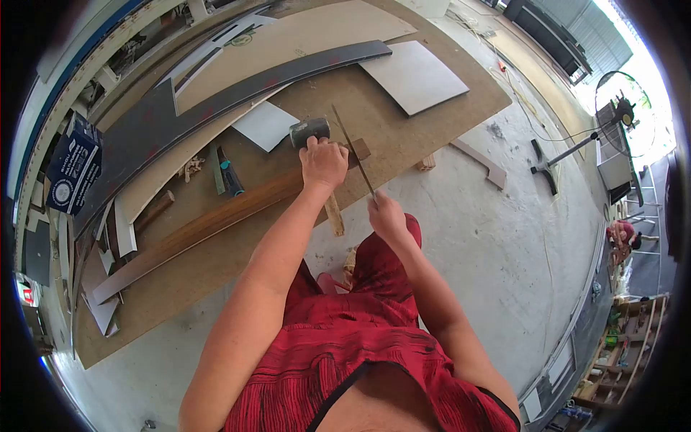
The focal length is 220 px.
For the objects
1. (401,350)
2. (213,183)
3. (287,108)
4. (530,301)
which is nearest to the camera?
(401,350)

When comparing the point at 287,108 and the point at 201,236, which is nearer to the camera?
the point at 201,236

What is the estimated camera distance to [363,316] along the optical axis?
1.134ft

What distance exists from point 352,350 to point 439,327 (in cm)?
21.1

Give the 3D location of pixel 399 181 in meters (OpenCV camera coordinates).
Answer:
(0.268, -0.125, 1.116)

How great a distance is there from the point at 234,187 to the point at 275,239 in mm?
224

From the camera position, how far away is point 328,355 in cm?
18.7

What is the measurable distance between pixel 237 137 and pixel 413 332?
550 mm

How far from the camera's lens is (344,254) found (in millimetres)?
1002

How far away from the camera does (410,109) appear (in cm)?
53.0

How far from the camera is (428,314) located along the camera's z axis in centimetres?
34.2

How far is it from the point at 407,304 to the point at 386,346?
0.922 feet

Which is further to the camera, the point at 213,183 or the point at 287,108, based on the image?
the point at 287,108

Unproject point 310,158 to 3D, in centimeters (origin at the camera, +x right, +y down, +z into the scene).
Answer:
(-6.8, -8.8, 40.4)

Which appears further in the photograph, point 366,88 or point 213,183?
point 366,88

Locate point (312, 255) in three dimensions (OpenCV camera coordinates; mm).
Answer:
(-159, 233, 1006)

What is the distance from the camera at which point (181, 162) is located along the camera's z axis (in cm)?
41.4

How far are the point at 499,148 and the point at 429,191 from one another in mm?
795

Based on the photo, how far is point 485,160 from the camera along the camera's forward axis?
4.095ft

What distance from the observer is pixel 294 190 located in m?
0.415

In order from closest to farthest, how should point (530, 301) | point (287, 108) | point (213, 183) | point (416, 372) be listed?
1. point (416, 372)
2. point (213, 183)
3. point (287, 108)
4. point (530, 301)

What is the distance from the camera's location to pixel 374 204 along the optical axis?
1.433 ft

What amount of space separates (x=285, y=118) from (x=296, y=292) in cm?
42.0
